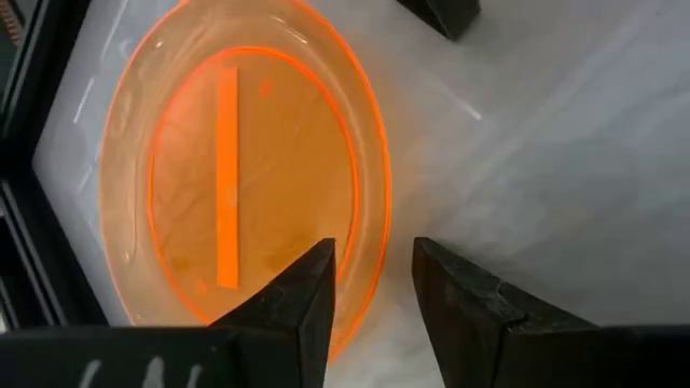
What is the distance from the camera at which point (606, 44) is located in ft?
0.26

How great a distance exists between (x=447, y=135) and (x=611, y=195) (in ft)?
0.13

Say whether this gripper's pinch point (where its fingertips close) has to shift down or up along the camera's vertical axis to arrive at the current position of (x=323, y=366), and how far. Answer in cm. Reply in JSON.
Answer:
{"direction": "down", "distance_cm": 2.2}

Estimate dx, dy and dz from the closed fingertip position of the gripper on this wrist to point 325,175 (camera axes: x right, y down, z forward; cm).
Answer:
(-1.8, -2.7, 1.3)

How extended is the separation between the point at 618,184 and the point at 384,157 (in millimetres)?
59

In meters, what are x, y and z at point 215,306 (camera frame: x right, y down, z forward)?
(-0.059, 0.048, 0.154)

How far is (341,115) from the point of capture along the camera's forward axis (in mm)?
118

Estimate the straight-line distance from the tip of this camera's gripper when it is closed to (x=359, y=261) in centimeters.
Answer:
0.9

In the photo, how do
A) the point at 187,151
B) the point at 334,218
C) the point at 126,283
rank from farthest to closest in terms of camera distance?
the point at 126,283 > the point at 187,151 > the point at 334,218

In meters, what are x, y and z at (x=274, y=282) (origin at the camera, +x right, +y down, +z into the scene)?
(-0.016, 0.018, 0.075)

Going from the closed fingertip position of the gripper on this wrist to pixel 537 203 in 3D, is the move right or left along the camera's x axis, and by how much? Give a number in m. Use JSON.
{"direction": "right", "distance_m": 0.037}

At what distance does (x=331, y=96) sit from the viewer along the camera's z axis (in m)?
0.12

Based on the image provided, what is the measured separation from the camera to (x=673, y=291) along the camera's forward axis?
0.07 metres

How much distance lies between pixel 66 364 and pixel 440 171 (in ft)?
0.28

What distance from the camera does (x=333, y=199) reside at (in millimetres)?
121

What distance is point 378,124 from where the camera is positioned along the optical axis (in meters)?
0.11

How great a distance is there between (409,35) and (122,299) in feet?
0.68

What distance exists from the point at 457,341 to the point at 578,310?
0.102ft

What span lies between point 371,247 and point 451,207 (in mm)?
30

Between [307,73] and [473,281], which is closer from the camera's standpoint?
[473,281]

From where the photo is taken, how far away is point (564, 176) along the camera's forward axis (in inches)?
3.26

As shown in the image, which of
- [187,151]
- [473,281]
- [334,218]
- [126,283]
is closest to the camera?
[473,281]

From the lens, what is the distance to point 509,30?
0.09 m

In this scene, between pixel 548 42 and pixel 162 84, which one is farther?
pixel 162 84

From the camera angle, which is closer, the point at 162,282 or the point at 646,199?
the point at 646,199

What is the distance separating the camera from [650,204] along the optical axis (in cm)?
7.4

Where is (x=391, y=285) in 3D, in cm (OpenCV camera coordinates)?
(1.4, 2.7, 10.9)
